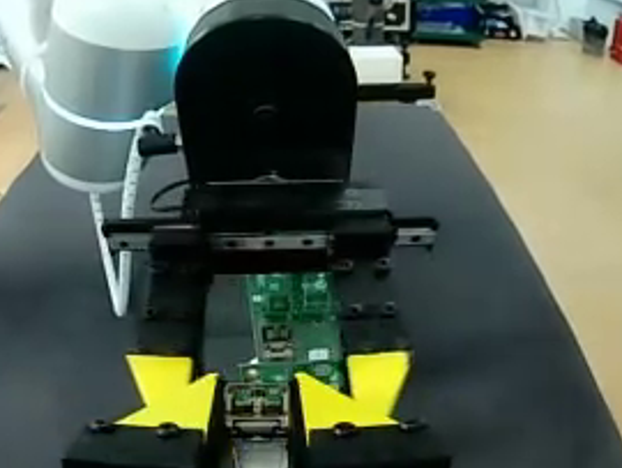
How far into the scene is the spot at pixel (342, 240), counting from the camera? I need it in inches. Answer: ~7.4 inches
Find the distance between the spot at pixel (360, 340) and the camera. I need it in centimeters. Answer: ~16.1 centimeters
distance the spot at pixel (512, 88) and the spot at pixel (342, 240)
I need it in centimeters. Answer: ~311.9 centimeters
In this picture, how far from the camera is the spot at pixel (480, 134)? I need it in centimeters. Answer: ~237.1 centimeters
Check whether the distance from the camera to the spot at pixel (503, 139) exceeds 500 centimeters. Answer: no
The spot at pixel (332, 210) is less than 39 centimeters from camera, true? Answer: yes
